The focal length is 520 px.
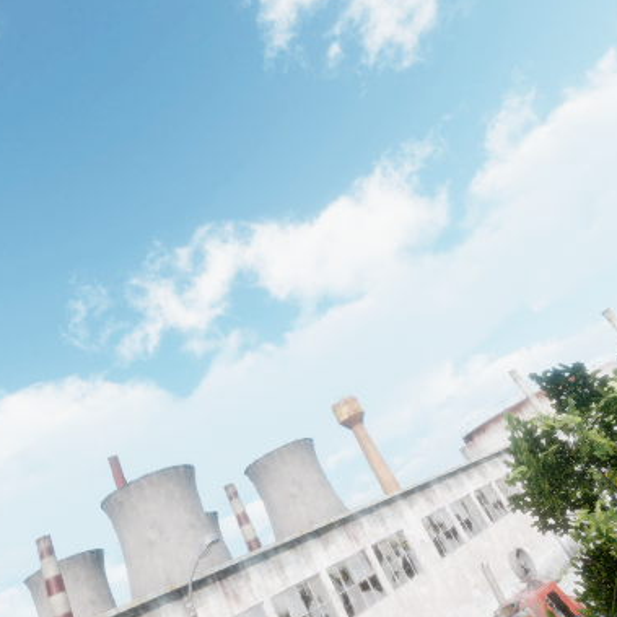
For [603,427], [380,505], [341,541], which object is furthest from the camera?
[380,505]

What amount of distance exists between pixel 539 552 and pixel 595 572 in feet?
121

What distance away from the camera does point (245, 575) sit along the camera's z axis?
22644mm

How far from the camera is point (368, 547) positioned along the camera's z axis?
2887 cm

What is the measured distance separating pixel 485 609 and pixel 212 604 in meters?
19.6

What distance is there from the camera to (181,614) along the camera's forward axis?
19670 millimetres

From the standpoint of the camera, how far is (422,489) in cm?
3584

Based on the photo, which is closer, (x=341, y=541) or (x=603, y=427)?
(x=603, y=427)

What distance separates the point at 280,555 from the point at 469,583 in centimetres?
1482

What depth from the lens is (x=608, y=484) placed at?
10319 millimetres

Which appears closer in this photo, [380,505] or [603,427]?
[603,427]

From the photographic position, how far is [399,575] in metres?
51.9

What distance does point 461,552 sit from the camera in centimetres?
3410

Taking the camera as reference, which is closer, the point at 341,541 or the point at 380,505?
the point at 341,541

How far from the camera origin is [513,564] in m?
36.6

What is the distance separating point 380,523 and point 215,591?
1258cm

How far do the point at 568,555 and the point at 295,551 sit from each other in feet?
95.0

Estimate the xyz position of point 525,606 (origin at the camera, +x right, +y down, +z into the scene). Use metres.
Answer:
(9.57, 13.67, 23.63)

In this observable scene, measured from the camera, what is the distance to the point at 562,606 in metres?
25.1

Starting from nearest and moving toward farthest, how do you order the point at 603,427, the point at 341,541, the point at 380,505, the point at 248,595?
the point at 603,427 < the point at 248,595 < the point at 341,541 < the point at 380,505

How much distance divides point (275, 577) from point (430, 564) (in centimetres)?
1210

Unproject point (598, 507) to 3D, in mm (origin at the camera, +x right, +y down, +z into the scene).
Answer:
(4892, 3512, 9218)

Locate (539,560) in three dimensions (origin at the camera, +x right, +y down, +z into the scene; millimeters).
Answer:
(17026, 19356, 39652)
